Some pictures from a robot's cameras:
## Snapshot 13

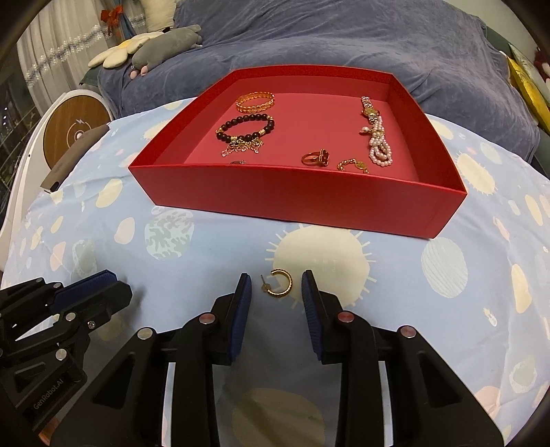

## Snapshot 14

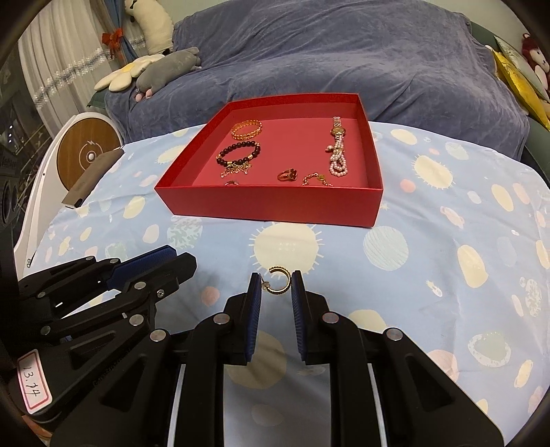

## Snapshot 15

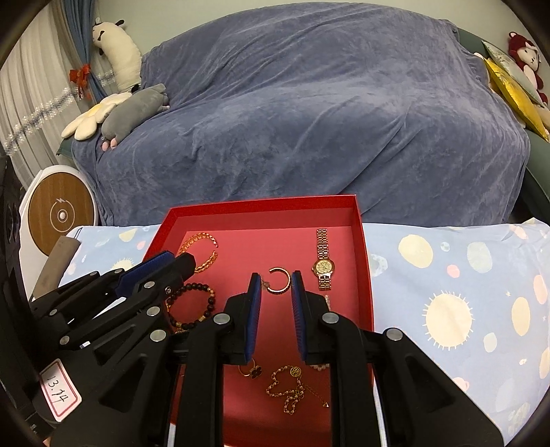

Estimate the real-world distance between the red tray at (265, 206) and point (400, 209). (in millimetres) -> 555 mm
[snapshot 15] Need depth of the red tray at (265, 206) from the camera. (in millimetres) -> 244 mm
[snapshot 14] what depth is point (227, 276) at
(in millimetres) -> 190 mm
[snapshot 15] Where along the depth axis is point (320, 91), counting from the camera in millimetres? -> 620 mm
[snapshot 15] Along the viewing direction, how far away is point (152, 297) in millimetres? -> 94 mm
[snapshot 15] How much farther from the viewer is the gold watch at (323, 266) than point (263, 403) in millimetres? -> 77 mm
